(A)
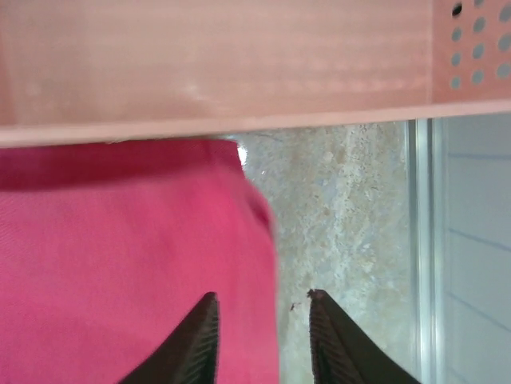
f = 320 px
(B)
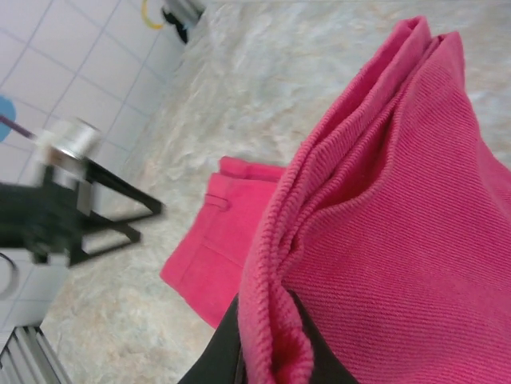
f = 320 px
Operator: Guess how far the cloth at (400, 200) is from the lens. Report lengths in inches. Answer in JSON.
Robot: {"value_in": 5.7}
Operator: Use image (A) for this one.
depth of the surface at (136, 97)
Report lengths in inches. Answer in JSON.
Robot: {"value_in": 7.3}
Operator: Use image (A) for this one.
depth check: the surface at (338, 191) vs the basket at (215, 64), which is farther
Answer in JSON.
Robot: {"value": "surface at (338, 191)"}
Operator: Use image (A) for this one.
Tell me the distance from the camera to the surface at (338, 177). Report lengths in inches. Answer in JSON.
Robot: {"value_in": 8.6}
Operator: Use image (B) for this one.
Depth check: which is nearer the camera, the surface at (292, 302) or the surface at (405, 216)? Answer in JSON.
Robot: {"value": "surface at (292, 302)"}
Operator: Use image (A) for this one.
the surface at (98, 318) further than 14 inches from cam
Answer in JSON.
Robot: {"value": false}
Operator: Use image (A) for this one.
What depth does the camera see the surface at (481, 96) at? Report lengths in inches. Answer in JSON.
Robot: {"value_in": 7.1}
